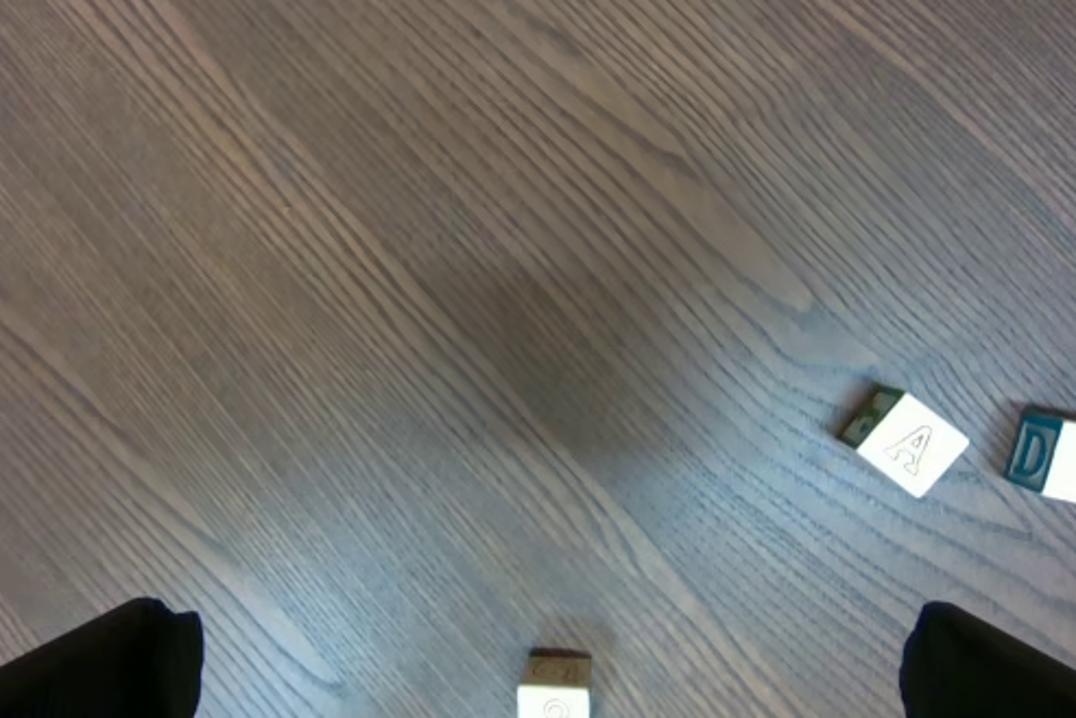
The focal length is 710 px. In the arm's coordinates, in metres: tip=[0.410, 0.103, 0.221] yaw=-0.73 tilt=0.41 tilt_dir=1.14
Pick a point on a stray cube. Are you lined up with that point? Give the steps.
Stray cube: pixel (553, 692)
Spot straight below the gripper: (586, 436)
Gap right in the image ≈ -0.011 m
Gap up in the image ≈ -0.108 m
Image right, in the arm's axes = (cos(yaw), sin(yaw)) = (cos(-0.73), sin(-0.73)) = (0.745, -0.667)
Image up, in the arm's axes = (-sin(yaw), cos(yaw)) = (0.667, 0.745)
Move = gap right · image right + gap up · image up = -0.011 · (0.745, -0.667) + (-0.108) · (0.667, 0.745) = (-0.080, -0.073) m
New position = tip + move = (0.410, 0.103) + (-0.080, -0.073) = (0.330, 0.030) m
Length of the move = √((-0.080)² + (-0.073)²) = 0.108 m
Lined up (within 0.02 m)? 0.108 ≥ 0.02, so no
